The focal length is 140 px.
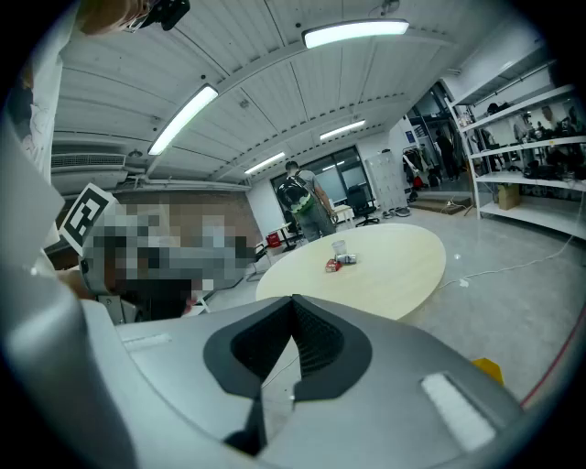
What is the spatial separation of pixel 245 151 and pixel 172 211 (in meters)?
2.330

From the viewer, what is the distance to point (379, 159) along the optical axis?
12.923ft

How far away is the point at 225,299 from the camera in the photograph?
2.290 metres

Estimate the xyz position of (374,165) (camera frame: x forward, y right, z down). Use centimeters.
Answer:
(402.1, 279.9, -215.8)

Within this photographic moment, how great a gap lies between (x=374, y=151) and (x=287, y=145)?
128.35 inches

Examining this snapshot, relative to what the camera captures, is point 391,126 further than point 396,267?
Yes

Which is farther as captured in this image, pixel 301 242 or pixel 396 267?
pixel 301 242

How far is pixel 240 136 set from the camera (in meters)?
2.599

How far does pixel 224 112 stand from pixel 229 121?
261mm

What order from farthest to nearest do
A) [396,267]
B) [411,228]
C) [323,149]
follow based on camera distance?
[323,149] → [411,228] → [396,267]

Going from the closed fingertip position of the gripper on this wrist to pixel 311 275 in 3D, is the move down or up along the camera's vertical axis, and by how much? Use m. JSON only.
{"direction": "down", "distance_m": 0.166}

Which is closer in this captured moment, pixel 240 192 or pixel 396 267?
pixel 396 267

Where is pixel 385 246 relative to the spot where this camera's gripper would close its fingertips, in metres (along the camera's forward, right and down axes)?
(0.493, 0.461, 0.031)

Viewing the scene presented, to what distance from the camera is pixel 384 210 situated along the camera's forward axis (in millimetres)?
4220

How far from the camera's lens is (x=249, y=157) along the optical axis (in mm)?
3345

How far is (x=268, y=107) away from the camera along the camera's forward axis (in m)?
2.005

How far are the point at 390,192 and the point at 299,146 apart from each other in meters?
3.444

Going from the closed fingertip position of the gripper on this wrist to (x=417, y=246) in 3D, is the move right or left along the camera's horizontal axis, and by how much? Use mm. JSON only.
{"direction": "right", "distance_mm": 541}

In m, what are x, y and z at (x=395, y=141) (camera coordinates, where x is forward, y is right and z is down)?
(4.027, 3.926, -3.342)

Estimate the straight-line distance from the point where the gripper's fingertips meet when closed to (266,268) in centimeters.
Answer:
334.9

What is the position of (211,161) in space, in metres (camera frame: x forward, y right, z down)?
(3.063, -2.061, -1.738)

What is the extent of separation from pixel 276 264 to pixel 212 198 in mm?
3892

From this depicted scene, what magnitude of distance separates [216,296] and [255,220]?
3.678 m

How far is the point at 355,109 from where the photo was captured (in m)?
2.461

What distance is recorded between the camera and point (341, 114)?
2580mm

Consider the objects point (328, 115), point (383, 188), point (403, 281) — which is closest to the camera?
point (403, 281)

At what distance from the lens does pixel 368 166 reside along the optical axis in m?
4.199
